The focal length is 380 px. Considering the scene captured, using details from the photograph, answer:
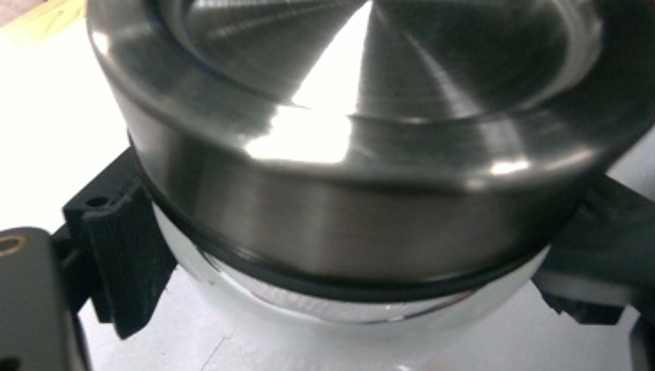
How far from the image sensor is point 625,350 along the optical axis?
0.192 metres

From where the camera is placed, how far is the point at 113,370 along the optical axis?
0.185 metres

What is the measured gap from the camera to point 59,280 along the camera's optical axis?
0.061m

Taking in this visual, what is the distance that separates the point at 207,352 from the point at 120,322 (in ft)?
0.412

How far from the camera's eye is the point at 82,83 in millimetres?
309

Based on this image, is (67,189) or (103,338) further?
(67,189)

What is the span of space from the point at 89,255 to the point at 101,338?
15.3 cm

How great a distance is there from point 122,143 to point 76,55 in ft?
0.420

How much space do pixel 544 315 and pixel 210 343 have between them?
17.4 cm

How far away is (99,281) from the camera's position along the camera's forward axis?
0.251 ft

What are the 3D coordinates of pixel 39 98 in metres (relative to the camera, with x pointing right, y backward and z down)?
(-0.231, -0.299, -0.070)

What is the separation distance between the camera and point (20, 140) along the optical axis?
10.75 inches

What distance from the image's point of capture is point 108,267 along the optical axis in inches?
2.91

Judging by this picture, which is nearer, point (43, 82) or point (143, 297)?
point (143, 297)

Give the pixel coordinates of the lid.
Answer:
(366, 156)

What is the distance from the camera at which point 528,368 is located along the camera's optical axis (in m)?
0.187

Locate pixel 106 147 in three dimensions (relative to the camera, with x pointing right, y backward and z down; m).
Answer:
(-0.158, -0.268, -0.027)

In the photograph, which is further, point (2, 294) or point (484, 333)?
point (484, 333)
